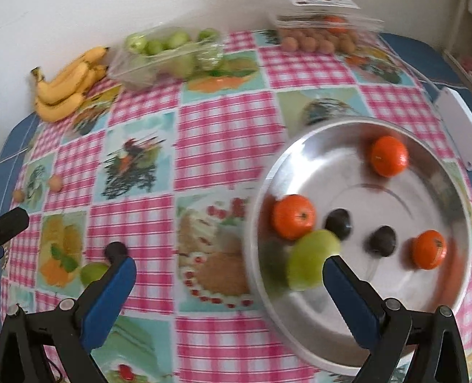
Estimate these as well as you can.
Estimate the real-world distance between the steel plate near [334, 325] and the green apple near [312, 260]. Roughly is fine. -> Just about 71mm.
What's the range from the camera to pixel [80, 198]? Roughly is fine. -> I'd say 251mm.
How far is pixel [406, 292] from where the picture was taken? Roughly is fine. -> That's 148mm.
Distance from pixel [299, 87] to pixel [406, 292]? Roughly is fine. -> That's roughly 265mm.
